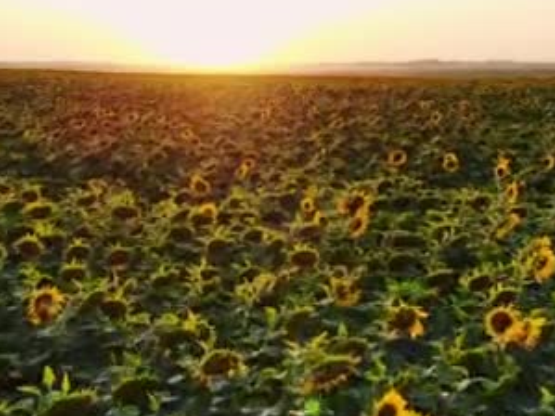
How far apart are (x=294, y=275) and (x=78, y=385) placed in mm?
2235

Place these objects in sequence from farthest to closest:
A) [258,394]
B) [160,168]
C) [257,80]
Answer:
1. [257,80]
2. [160,168]
3. [258,394]

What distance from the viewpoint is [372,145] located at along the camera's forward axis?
60.8ft

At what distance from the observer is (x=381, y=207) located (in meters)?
12.6

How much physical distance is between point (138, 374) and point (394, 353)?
1599 millimetres

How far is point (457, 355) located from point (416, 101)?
20.7 metres

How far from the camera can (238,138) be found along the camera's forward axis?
18.8m

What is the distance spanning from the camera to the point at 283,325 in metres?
7.17

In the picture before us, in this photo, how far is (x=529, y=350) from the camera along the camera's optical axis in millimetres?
6906

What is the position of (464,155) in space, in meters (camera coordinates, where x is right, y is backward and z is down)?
(2.86, -17.97, -0.81)

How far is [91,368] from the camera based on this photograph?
6879 mm

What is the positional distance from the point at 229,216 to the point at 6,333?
3266 mm

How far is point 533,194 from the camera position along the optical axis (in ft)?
46.8

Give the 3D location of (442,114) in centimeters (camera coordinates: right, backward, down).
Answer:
(327, -2325, -185)

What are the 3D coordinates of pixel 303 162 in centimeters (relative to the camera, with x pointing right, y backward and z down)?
(38, -1704, -66)

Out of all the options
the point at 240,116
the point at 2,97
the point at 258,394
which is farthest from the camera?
the point at 2,97

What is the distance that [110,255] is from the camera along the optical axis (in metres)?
8.72

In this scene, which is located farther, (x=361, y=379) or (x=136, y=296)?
(x=136, y=296)

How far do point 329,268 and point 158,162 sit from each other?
814 cm

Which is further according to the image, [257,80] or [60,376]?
[257,80]

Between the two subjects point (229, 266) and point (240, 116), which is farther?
point (240, 116)

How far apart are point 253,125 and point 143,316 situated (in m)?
13.8

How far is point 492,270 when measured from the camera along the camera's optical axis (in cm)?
867
